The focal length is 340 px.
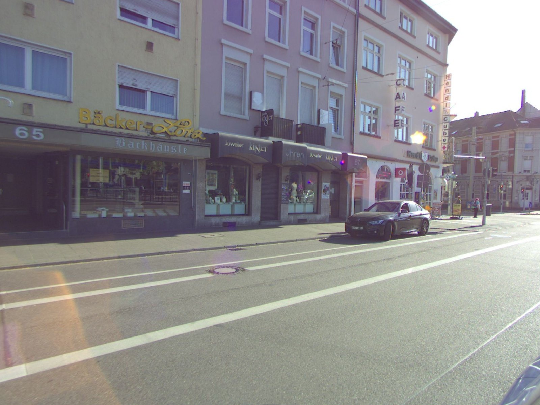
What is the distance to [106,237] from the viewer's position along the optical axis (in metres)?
10.3

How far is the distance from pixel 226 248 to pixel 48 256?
435cm

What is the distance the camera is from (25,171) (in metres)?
15.0

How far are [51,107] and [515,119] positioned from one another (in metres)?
58.0

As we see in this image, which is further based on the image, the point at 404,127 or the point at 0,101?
the point at 404,127

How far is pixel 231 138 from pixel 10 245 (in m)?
7.51

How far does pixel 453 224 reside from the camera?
17996mm

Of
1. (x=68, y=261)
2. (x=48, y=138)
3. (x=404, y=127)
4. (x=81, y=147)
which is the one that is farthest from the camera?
(x=404, y=127)

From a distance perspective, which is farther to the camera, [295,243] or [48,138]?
[295,243]

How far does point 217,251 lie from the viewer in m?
9.33

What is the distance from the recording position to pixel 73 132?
9237 mm

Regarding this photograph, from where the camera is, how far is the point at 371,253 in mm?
9040

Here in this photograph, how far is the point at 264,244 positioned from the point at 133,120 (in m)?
5.52

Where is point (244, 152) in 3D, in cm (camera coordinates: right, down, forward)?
(-113, -213, 1473)

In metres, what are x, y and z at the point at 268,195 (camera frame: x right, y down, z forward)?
(-0.08, -0.32, 15.90)

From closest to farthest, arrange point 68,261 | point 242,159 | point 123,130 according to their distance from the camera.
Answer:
1. point 68,261
2. point 123,130
3. point 242,159

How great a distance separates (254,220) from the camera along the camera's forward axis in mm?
15250

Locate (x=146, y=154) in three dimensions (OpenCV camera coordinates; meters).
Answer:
(-4.40, -1.67, 11.99)

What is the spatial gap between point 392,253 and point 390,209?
4.38 meters

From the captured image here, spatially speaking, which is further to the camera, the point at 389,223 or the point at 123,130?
the point at 389,223

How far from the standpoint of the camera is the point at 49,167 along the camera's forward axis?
13197 mm

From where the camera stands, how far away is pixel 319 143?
16851mm

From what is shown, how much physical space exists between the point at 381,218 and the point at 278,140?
5.29 metres
